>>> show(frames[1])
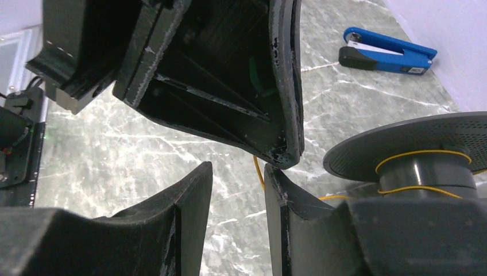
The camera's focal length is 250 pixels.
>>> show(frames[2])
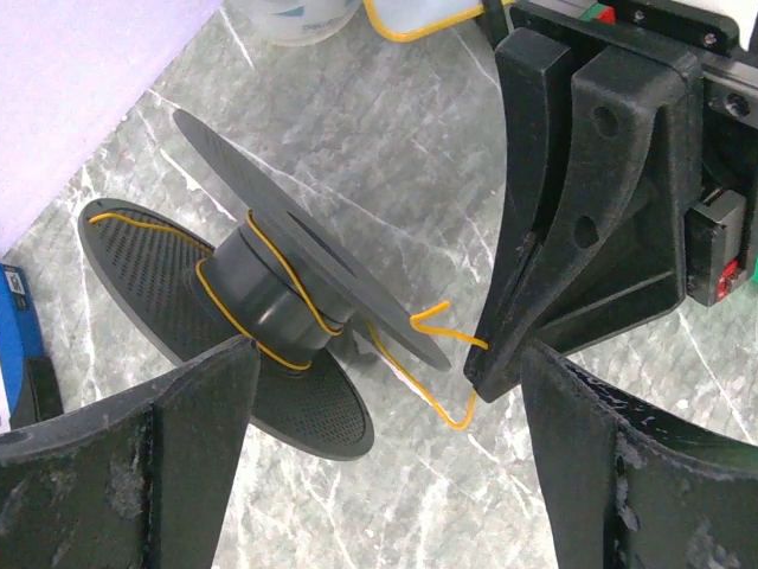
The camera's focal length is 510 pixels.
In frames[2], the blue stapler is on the left.
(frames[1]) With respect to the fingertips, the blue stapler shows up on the right side of the frame.
